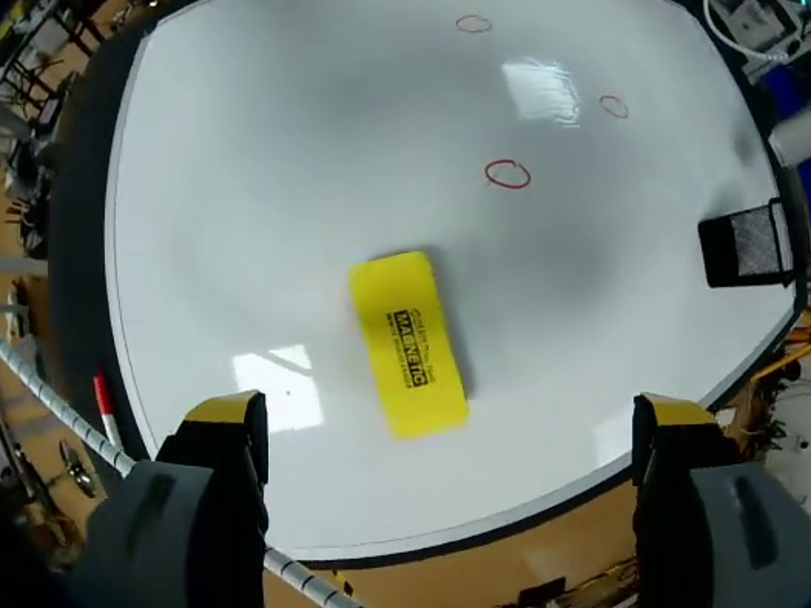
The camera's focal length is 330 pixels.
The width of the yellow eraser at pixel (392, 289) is 4.7 centimeters.
